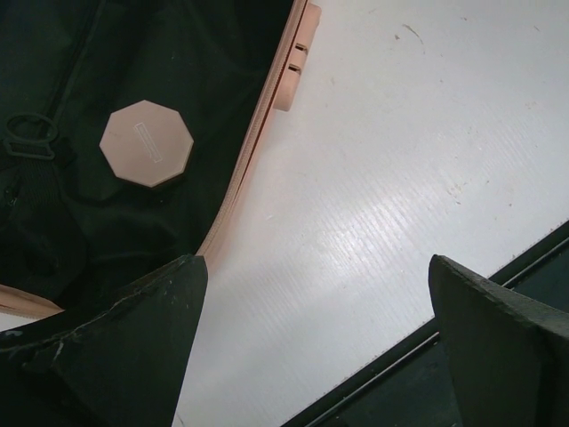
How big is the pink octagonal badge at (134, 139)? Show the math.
True size ≈ 6.4 cm
Opposite edges: (105, 130), (188, 157)
Size in pixels = √((188 − 105)² + (157 − 130)²) = 87 px
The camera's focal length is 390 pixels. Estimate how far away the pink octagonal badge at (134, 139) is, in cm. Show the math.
Depth = focal length × true size / size in pixels = 390 × 6.4 / 87 = 28.7 cm
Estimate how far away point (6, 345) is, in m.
0.062
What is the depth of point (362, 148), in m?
0.357
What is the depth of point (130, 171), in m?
0.293
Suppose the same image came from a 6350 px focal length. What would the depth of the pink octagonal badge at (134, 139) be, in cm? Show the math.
Depth = focal length × true size / size in pixels = 6350 × 6.4 / 87 = 467.1 cm
